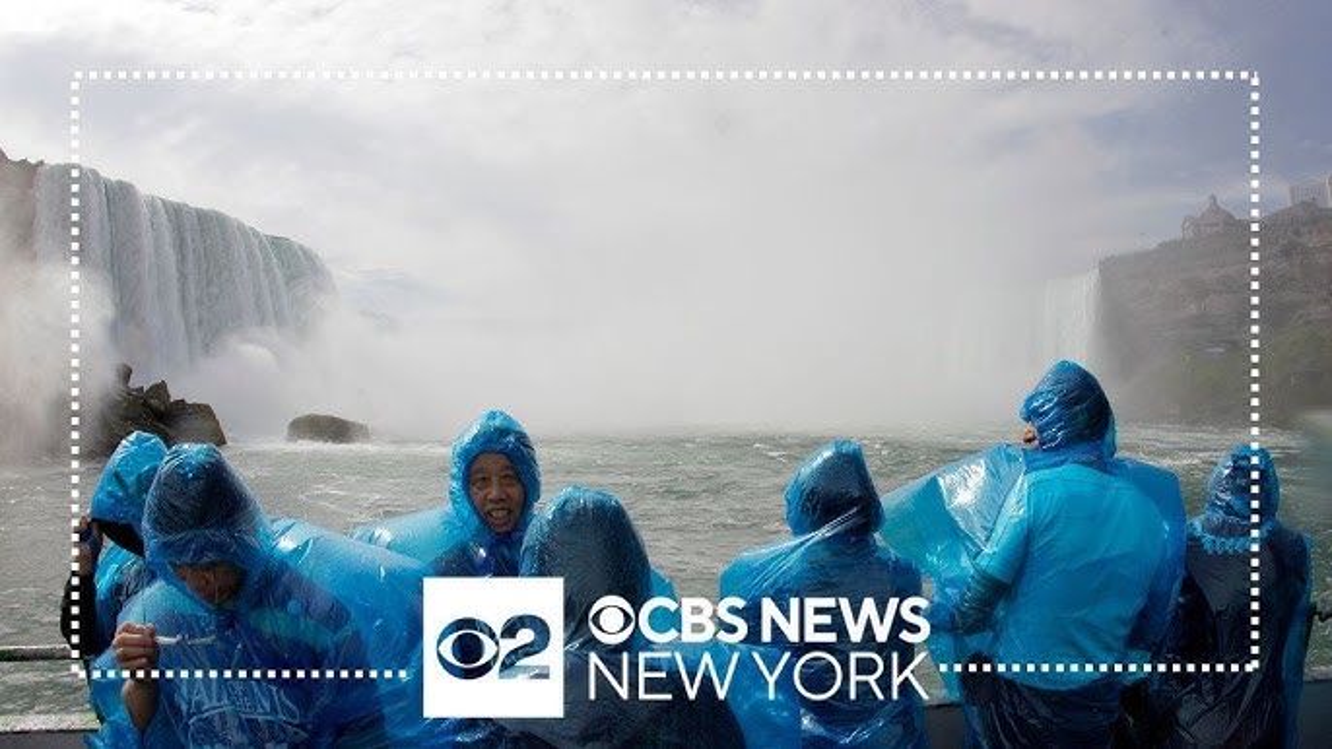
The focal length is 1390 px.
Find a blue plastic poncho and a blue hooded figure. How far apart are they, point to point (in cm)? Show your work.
Blue plastic poncho: at (1049, 548), depth ≈ 374.8 cm
Blue hooded figure: at (121, 536), depth ≈ 361.8 cm
Offset across the image ≈ 245.7 cm
Depth offset = 374.8 - 361.8 = 13.0 cm
Straight-line distance = √(offset across the image² + depth offset²) = √(245.7² + 13.0²) = 246.0 cm
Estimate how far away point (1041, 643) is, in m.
3.838
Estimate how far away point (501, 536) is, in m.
3.927
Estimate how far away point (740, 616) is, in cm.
371.7
